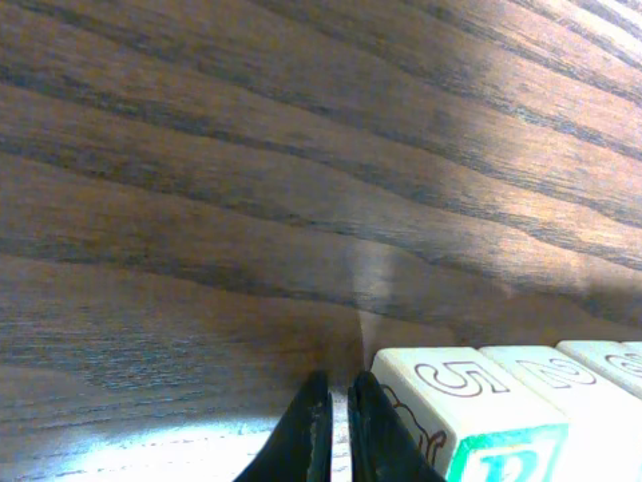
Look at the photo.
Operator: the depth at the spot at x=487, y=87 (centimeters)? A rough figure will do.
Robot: 9 centimeters
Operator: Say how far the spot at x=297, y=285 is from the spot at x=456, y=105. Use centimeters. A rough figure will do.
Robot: 5 centimeters
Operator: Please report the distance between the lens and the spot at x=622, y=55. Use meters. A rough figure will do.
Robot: 0.10 meters
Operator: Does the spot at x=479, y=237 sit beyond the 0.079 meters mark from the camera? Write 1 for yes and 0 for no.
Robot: 1
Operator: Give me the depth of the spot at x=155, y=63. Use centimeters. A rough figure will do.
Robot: 7 centimeters
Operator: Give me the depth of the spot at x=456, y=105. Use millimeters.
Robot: 88 millimeters
